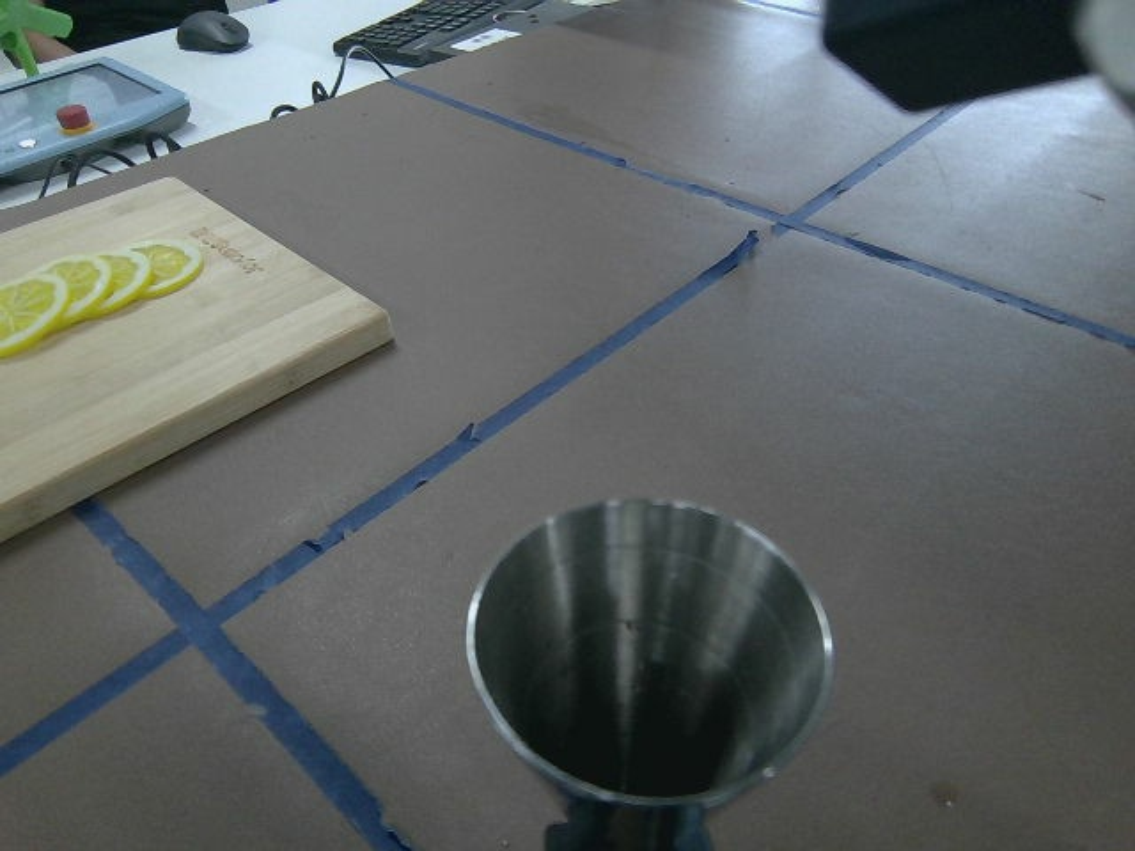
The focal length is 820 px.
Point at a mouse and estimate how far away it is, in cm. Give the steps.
Pixel: (206, 31)
Endpoints: (178, 31), (247, 31)
Span in pixels = 247 - 178 = 69 px
Real span ≈ 9.3 cm
Distance = focal length * real span / span in pixels = 820 * 9.3 / 69 = 110.5 cm
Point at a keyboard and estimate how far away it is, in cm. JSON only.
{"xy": [415, 36], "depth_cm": 107.3}
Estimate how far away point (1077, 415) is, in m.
0.37
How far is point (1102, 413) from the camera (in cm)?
36.6
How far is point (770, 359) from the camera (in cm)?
40.1
